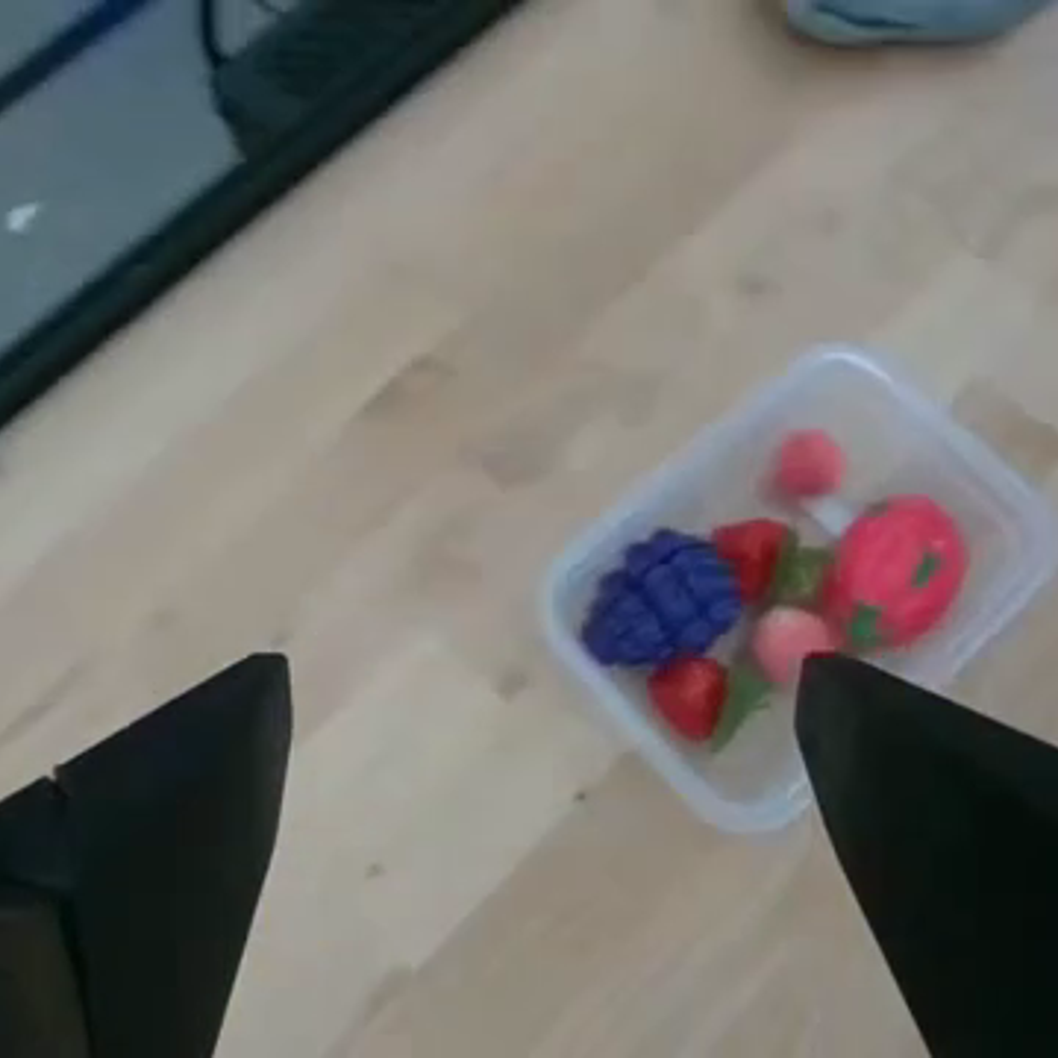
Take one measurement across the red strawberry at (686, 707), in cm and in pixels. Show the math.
Actual span: about 3.0 cm
Edge pixels: (686, 659), (686, 736)
Span in the image = 736 - 659 = 77 px
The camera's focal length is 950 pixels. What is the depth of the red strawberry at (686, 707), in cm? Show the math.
Distance from the camera = focal length * actual span / span in the image = 950 * 3.0 / 77 = 37.0 cm
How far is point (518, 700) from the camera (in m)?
0.387
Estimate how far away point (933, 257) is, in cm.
44.1
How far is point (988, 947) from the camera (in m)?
0.075
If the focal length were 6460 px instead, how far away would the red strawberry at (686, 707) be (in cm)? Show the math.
Distance from the camera = focal length * actual span / span in the image = 6460 * 3.0 / 77 = 251.7 cm
